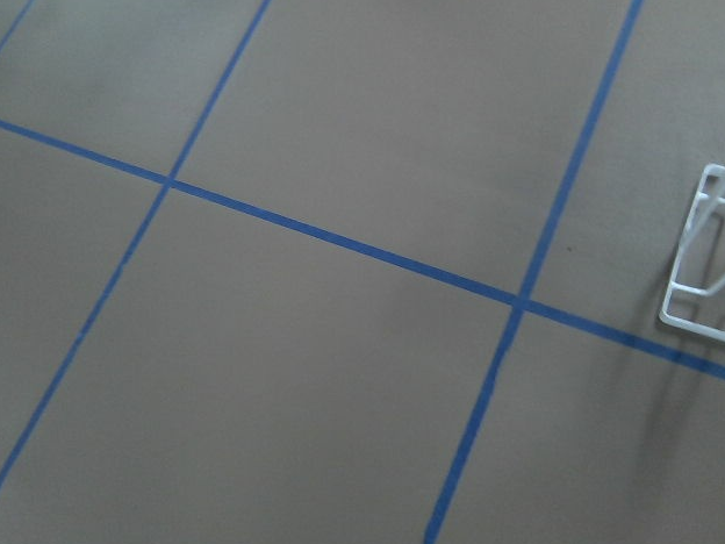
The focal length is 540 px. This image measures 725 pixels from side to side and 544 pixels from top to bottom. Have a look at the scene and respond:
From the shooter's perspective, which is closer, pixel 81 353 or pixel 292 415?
pixel 292 415

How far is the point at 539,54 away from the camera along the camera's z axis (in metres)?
0.513

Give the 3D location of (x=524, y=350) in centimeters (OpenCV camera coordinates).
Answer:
(12.9, 6.2, 42.7)

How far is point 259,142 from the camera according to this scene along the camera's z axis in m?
0.573

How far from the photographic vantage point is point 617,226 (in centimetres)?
43.9

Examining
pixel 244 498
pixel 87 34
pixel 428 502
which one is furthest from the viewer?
pixel 87 34

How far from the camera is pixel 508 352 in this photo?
0.430 m

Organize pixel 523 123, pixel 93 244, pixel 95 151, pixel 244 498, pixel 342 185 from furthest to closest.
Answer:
pixel 95 151 > pixel 93 244 > pixel 342 185 > pixel 523 123 > pixel 244 498

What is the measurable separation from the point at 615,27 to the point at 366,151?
26.0 centimetres

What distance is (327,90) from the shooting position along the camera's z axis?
0.571m

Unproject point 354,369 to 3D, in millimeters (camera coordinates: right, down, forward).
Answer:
(-6, 83, 461)

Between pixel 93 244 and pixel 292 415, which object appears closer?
pixel 292 415

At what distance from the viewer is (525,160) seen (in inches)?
18.93

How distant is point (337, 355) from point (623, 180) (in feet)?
0.934

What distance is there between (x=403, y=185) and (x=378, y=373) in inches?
7.01

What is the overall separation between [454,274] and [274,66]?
325 mm

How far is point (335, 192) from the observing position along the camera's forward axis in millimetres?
526

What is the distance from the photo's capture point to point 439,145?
0.511 m

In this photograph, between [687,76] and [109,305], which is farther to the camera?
[109,305]

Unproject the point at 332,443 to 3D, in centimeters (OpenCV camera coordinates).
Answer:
(-2.4, 14.2, 44.5)

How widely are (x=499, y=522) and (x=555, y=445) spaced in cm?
7.0

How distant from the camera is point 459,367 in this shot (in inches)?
17.19

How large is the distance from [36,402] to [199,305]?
0.643ft
